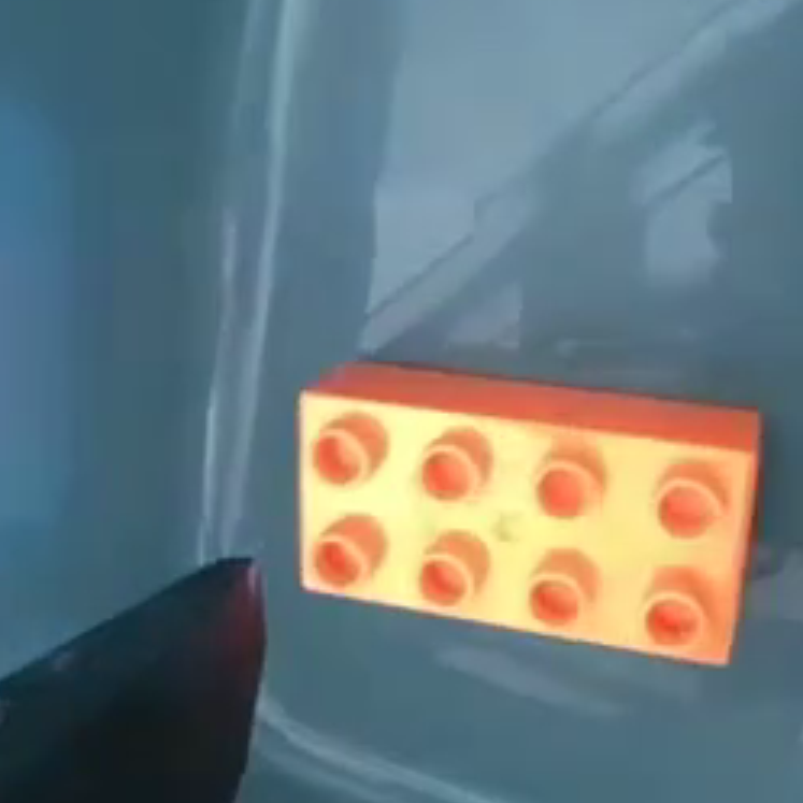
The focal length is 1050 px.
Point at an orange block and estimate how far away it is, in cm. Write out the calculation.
Location: (530, 511)
Edges: (297, 481), (748, 539)
Apparent size = √((748 - 297)² + (539 - 481)²) = 455 px
Actual size ≈ 6.1 cm
Distance = focal length × actual size / apparent size = 1050 × 6.1 / 455 = 14.1 cm
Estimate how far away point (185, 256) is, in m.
0.157
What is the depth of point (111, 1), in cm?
13.0
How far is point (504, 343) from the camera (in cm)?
15.8
